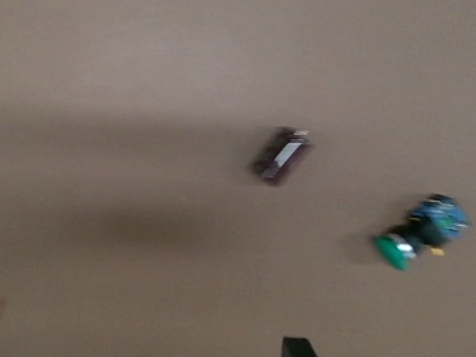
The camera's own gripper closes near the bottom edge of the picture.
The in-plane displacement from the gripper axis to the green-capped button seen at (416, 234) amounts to 24.4cm right and 4.7cm down.
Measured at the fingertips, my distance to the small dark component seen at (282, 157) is 32.8cm.
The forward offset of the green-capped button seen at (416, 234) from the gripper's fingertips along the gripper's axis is 30.8cm.
